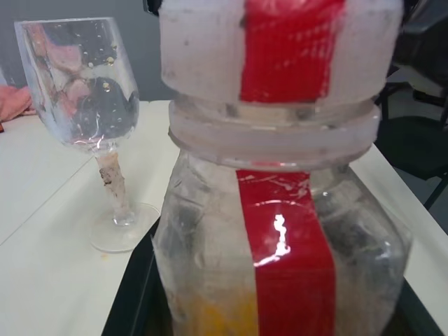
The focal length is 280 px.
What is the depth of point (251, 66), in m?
0.060
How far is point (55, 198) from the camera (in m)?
0.315
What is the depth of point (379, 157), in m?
0.390
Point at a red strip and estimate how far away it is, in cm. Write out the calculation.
Position in the image: (290, 33)
Edge pixels: (245, 48), (332, 52)
Span in the image = √((332 - 245)² + (52 - 48)²) = 87 px
Actual span ≈ 1.9 cm
Depth = focal length · actual span / span in the image = 280 · 1.9 / 87 = 6.1 cm
